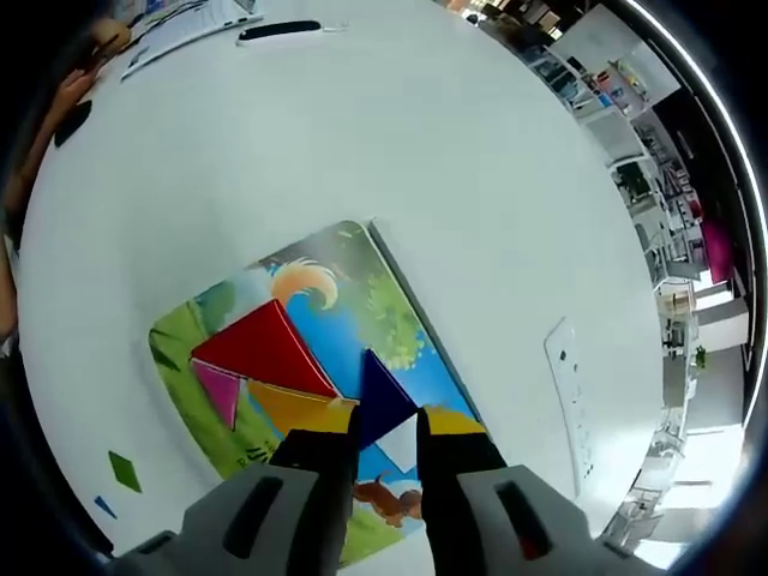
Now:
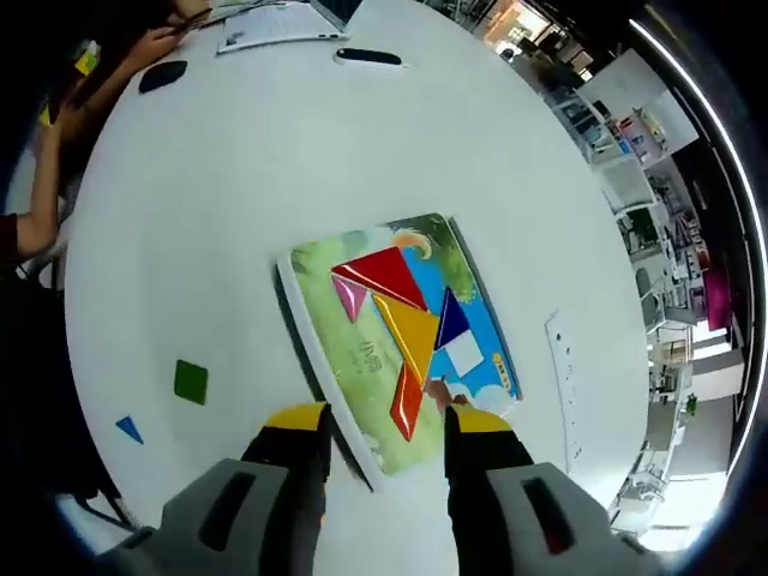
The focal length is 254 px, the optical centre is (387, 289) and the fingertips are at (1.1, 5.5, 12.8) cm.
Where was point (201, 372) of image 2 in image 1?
[128, 464]
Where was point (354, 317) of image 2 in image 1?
[231, 418]
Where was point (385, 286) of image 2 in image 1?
[261, 370]
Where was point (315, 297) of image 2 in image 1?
[182, 395]
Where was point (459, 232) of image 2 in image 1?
[385, 246]
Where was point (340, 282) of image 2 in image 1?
[204, 371]
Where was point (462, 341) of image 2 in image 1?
[404, 431]
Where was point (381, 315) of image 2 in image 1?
[265, 411]
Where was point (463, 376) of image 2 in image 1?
[409, 470]
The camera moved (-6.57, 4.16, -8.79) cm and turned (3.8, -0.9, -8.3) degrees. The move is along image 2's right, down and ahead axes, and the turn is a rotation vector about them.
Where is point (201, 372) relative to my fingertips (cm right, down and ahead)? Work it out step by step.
Same point in image 1: (128, 464)
Lens distortion: too large to triangulate
Depth: about 15.7 cm
Right of the camera: about -15.0 cm
Down from the camera: about 6.7 cm
From the fingertips = (right, down, depth) - fingertips = (-15.0, 6.7, 15.7) - (1.1, 5.5, 12.8) = (-16.1, 1.2, 2.9) cm
Between the fingers? no
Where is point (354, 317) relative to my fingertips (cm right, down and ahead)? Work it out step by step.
Same point in image 1: (231, 418)
Lens distortion: too large to triangulate
Depth: about 18.8 cm
Right of the camera = (x - centre x) * depth / focal length = (354 - 387) * 18.8 / 254 = -2.4 cm
Down from the camera = (y - centre y) * depth / focal length = (317 - 289) * 18.8 / 254 = 2.1 cm
From the fingertips = (right, down, depth) - fingertips = (-2.4, 2.1, 18.8) - (1.1, 5.5, 12.8) = (-3.5, -3.4, 6.0) cm
Between the fingers? no
